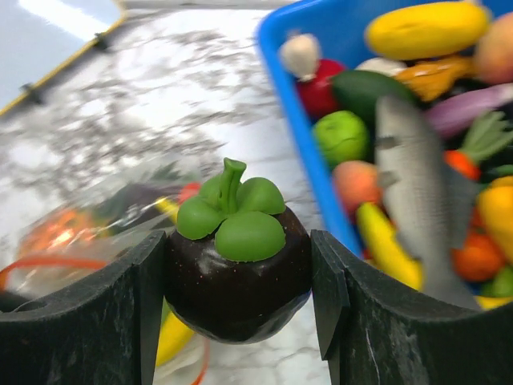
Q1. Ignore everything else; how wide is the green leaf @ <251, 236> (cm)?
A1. 1.8 cm

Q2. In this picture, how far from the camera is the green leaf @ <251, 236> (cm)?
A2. 12.4 cm

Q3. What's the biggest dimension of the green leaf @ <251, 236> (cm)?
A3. 2.5 cm

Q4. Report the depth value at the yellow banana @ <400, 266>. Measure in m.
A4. 0.286 m

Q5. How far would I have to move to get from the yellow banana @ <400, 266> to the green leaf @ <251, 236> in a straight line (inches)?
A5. 8.1 in

